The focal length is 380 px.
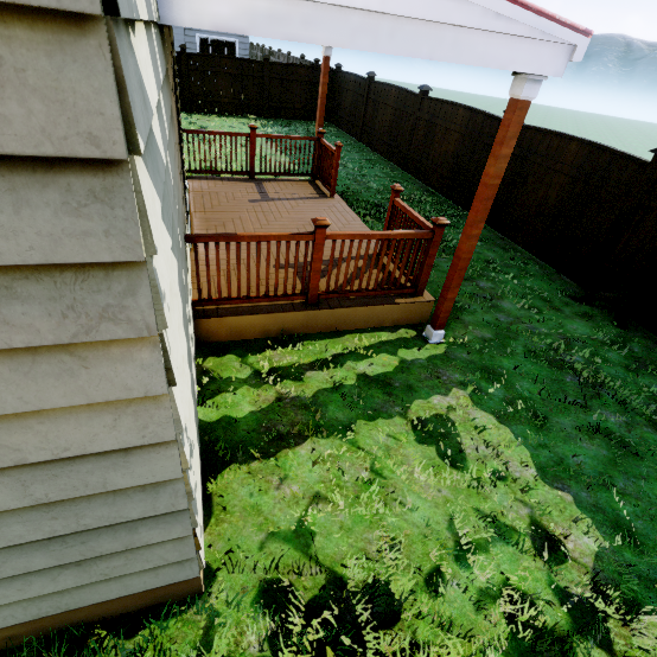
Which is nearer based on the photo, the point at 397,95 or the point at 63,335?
the point at 63,335

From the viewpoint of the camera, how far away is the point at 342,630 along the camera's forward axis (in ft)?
7.76

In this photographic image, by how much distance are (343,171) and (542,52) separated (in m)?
7.92

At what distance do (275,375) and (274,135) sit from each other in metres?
5.76

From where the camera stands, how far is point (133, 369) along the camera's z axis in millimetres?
1172

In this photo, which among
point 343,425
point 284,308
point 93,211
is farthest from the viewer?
point 284,308

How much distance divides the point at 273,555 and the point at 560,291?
6.02m

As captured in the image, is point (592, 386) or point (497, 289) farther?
point (497, 289)

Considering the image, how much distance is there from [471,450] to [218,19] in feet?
12.6

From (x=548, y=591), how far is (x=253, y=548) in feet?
6.75

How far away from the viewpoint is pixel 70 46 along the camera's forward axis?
69 cm

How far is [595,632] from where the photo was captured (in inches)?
100

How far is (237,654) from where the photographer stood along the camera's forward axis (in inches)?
86.9

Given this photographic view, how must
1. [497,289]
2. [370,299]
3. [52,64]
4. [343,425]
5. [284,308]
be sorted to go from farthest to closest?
[497,289], [370,299], [284,308], [343,425], [52,64]

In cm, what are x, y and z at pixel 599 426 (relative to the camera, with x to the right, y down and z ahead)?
(277, 100, 399)

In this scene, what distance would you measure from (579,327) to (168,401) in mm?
5904

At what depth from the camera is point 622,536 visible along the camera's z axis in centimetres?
310

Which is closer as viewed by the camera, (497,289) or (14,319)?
(14,319)

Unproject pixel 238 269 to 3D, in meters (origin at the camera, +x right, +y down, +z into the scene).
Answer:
(-0.95, -0.62, 3.95)

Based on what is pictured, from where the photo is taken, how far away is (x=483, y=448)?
3597 millimetres

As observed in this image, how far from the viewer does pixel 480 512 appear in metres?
3.09

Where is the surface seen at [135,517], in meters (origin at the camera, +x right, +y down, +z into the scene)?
(-0.84, 0.82, 1.64)

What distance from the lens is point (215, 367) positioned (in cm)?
397
